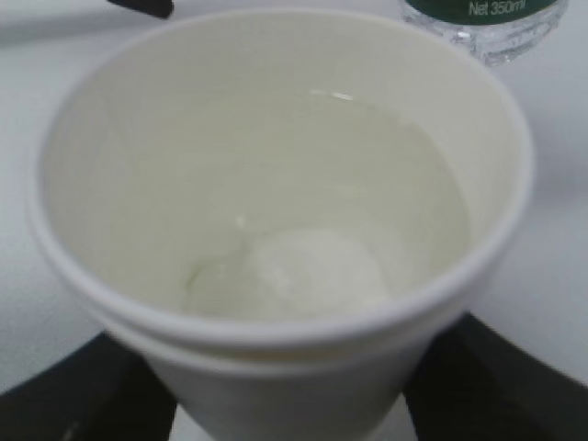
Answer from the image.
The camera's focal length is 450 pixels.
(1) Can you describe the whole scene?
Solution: A white cup with pale, clear-looking liquid in it fills most of the view, above a plain light surface. Dark gripper fingers are on either side of its lower part. Behind it at the top right is the bottom of a clear bottle with a green label, and a small piece of something dark shows at the top left.
(2) How distant is the cup located at <276, 220> from the spot at <227, 102>? I need it in m. A rough figure will do.
Solution: 0.04
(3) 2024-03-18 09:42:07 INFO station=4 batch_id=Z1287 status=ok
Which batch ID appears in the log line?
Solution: The batch ID in the log line is Z1287.
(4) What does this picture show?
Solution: It shows a white cup of clear or very pale liquid seen from above, with dark gripper fingers at the bottom and part of a clear bottle behind it.
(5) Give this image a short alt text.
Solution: White cup of liquid between gripper fingers
